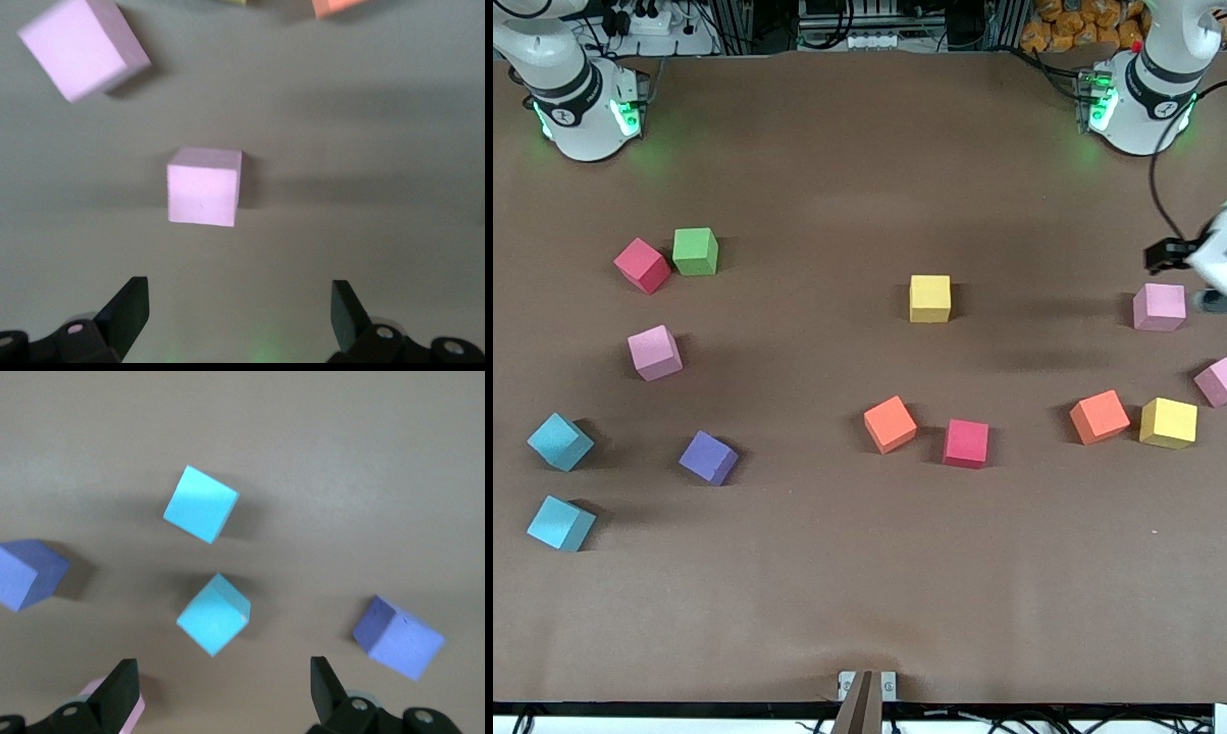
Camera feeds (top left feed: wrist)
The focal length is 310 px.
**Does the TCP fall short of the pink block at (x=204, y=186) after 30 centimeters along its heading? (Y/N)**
N

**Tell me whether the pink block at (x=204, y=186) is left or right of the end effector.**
That's left.

